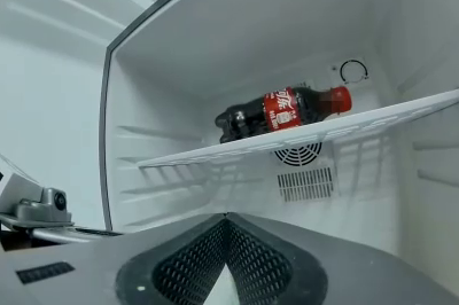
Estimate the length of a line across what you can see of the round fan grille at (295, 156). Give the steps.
Physical size ≈ 6.4 cm
Edges: (279, 160), (319, 152)
Apparent size = √((319 − 279)² + (160 − 152)²) = 41 px
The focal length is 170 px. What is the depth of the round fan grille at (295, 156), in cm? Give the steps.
Depth = focal length × physical size ÷ apparent size = 170 × 6.4 ÷ 41 = 26.5 cm
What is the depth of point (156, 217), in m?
0.210
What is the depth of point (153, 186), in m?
0.219
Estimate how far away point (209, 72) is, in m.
0.289
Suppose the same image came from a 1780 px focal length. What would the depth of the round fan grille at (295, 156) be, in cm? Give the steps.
Depth = focal length × physical size ÷ apparent size = 1780 × 6.4 ÷ 41 = 277.9 cm
